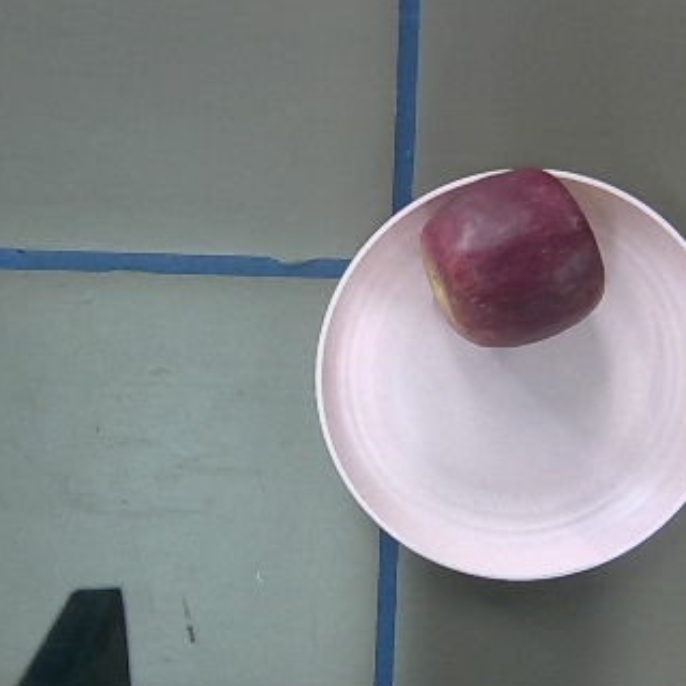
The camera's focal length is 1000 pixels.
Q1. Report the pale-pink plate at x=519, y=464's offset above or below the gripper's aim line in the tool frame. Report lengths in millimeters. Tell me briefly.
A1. Move the gripper 79 millimeters down.

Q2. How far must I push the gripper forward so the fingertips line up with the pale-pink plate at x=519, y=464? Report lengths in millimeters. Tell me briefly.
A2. Roughly 337 millimeters ahead of the tips.

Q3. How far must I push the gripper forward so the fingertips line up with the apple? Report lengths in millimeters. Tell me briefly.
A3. Roughly 272 millimeters ahead of the tips.

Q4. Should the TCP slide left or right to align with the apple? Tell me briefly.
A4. From what I can see, right.

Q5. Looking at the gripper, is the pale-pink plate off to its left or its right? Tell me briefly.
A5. Confirmed: right.

